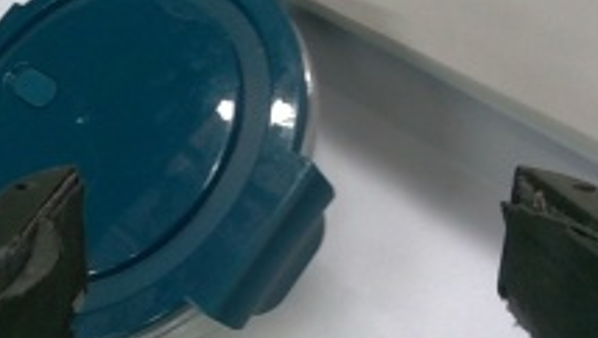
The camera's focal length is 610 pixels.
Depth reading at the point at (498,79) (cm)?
About 22.1 centimeters.

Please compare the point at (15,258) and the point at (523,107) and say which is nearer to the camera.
The point at (15,258).

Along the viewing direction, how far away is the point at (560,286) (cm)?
About 8.7 centimeters.

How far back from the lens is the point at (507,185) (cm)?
About 22.0 centimeters.

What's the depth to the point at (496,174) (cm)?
About 22.3 centimeters.

